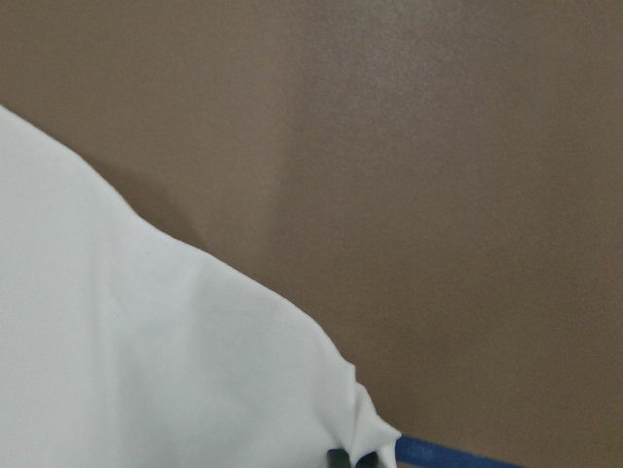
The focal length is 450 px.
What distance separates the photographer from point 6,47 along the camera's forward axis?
177 mm

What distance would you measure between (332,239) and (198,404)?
0.080 m

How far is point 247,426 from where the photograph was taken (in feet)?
0.541

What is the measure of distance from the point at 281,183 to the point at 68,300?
0.094 metres

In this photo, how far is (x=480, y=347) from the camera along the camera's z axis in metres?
0.169

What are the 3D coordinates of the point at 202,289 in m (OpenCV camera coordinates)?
(-0.041, 0.021, 0.168)

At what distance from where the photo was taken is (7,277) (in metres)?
0.174

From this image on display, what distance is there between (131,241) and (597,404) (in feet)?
0.608

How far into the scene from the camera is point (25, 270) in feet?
0.572

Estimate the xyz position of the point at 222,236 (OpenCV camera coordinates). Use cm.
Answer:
(-3.5, 0.1, 17.3)

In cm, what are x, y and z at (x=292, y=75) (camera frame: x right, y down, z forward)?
(-0.8, -6.1, 17.4)

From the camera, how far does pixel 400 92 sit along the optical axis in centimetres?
17.3

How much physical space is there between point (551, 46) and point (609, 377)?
0.417 ft

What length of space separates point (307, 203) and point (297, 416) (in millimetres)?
78

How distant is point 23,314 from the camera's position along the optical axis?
17.4cm

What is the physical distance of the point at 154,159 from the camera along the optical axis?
0.174 metres

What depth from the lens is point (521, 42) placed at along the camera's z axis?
0.172 m

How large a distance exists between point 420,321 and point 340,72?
10.0cm
